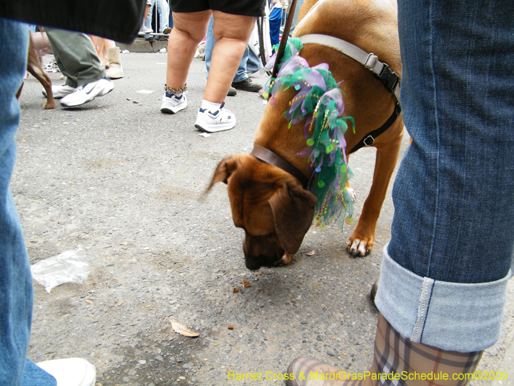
**Question:** Which has more distance from the camera: the mardi gras feather boa at 317,129 or the white sneaker at 87,92?
a: the white sneaker
b: the mardi gras feather boa
**Answer:** a

**Question:** From the camera, how far is the dog harness at 370,65?
a: 0.706 meters
b: 1.230 meters
**Answer:** b

**Question:** If you measured straight from the mardi gras feather boa at 317,129 to the white sneaker at 87,92 with a ruler, what would you get?
a: 3.905 meters
b: 0.907 meters
c: 8.104 meters
d: 1.882 meters
**Answer:** d

**Question:** Does the crumpled plastic bag at 62,269 fall at a range of less than 0.98 meters from the camera?
a: Yes
b: No
**Answer:** b

**Question:** distance from camera to point 451,152?
a: 0.409 meters
b: 1.438 meters
c: 0.767 meters
d: 0.218 meters
**Answer:** c

